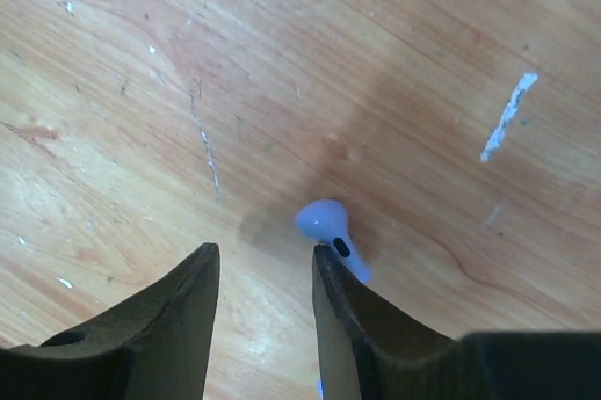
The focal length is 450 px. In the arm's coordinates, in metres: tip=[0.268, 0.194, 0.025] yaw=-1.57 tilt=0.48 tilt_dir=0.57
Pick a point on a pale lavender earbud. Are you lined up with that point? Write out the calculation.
Pale lavender earbud: pixel (323, 220)
Spot straight below the gripper: (274, 238)
Gap right in the image ≈ 0.017 m
Gap up in the image ≈ 0.013 m
Image right, in the arm's axes = (cos(yaw), sin(yaw)) = (cos(-1.57), sin(-1.57)) = (0.001, -1.000)
Image up, in the arm's axes = (-sin(yaw), cos(yaw)) = (1.000, 0.001)
Move = gap right · image right + gap up · image up = 0.017 · (0.001, -1.000) + 0.013 · (1.000, 0.001) = (0.013, -0.017) m
New position = tip + move = (0.268, 0.194) + (0.013, -0.017) = (0.281, 0.177) m
Distance to move = √(0.013² + (-0.017)²) = 0.021 m
Lined up (within 0.02 m)? 0.021 ≥ 0.02, so no
